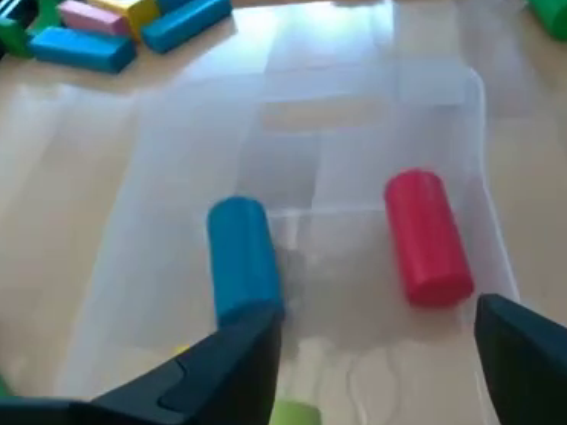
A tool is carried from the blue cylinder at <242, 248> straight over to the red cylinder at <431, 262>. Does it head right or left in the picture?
right
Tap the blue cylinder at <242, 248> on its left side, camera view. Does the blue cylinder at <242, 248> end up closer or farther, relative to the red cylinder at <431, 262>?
closer
